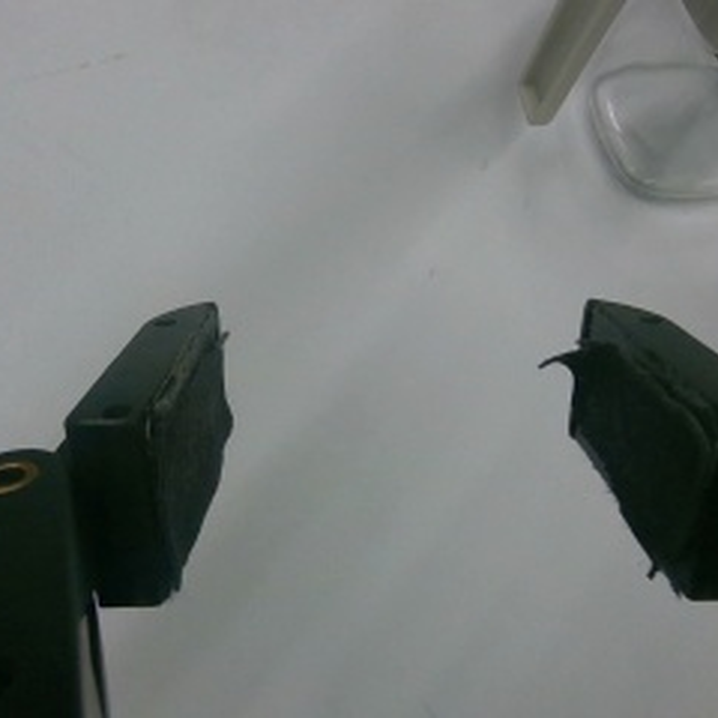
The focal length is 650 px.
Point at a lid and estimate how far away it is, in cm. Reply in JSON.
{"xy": [566, 61], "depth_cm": 22.4}
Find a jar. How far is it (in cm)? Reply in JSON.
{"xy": [683, 127], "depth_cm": 27.8}
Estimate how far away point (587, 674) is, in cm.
19.7
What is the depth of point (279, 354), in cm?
22.6
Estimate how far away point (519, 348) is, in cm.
23.4
